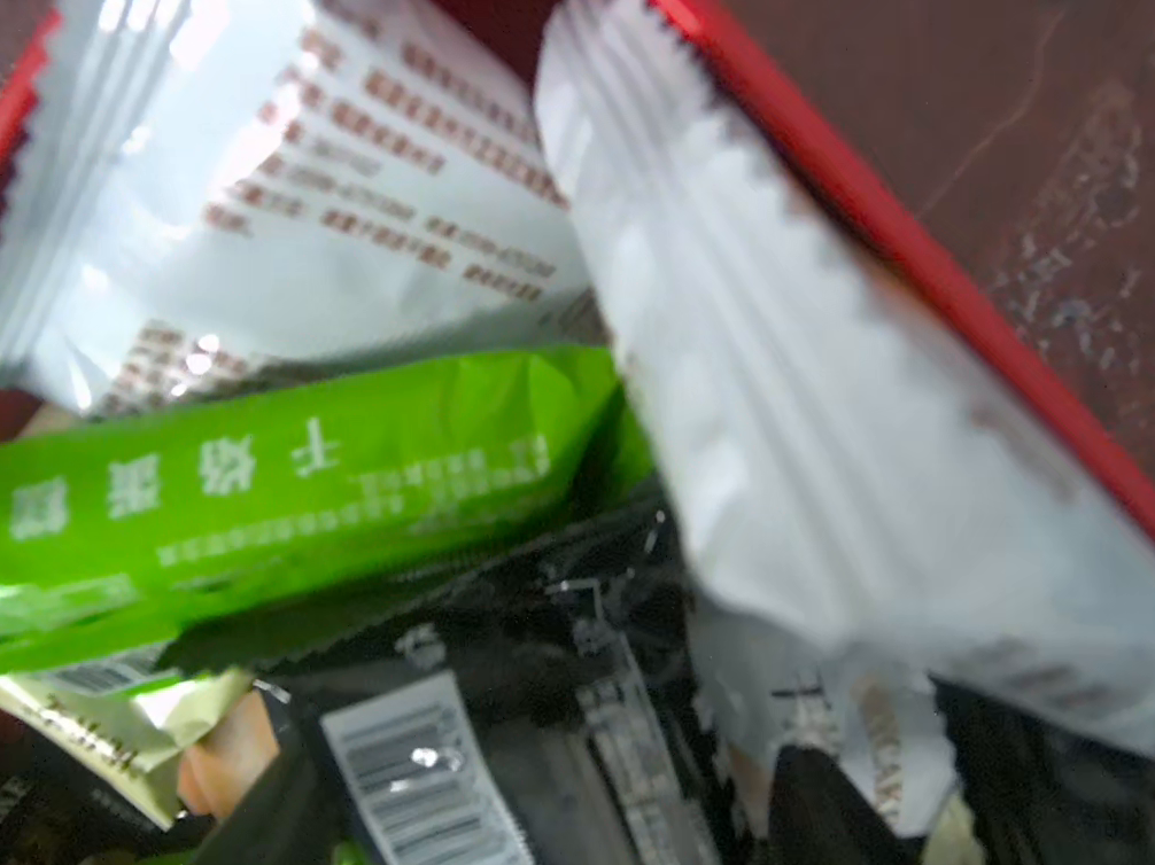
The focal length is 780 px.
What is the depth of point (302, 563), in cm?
7.4
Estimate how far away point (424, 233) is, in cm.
7.0
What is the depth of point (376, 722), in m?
0.077
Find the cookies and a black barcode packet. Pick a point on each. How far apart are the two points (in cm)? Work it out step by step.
Cookies: pixel (286, 492), depth ≈ 7.1 cm
Black barcode packet: pixel (452, 802), depth ≈ 7.9 cm
Gap in the image plane ≈ 3.4 cm
Depth gap = 7.9 − 7.1 = 0.8 cm
Straight-line distance = √(gap in the image plane² + depth gap²) = √(3.4² + 0.8²) = 3.5 cm
